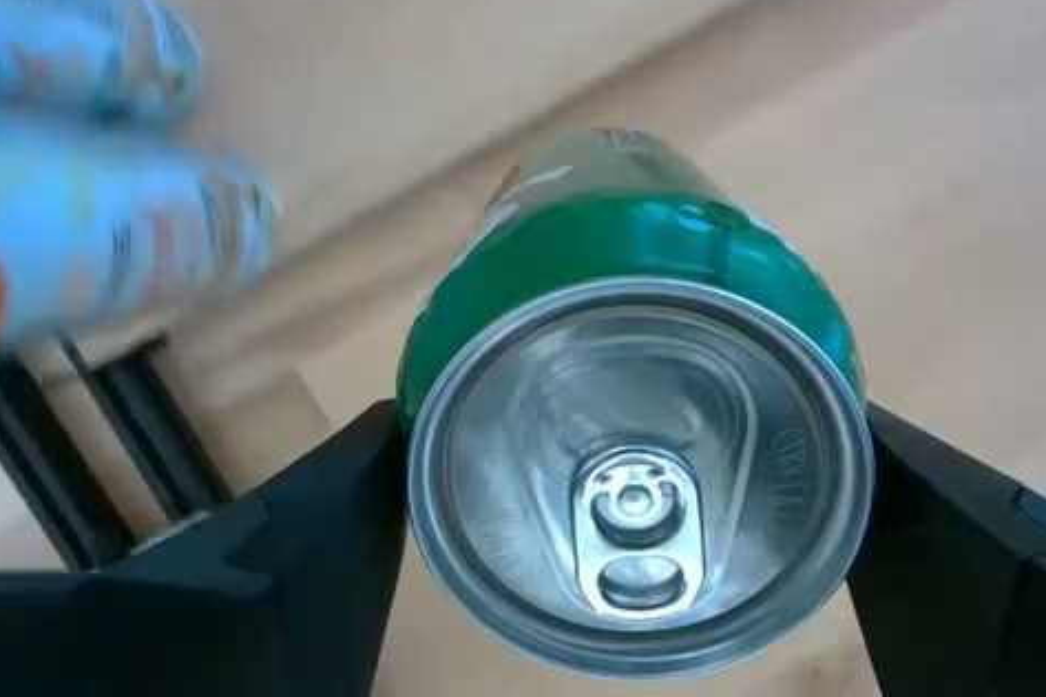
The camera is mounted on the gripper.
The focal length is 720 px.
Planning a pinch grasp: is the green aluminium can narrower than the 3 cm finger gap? no
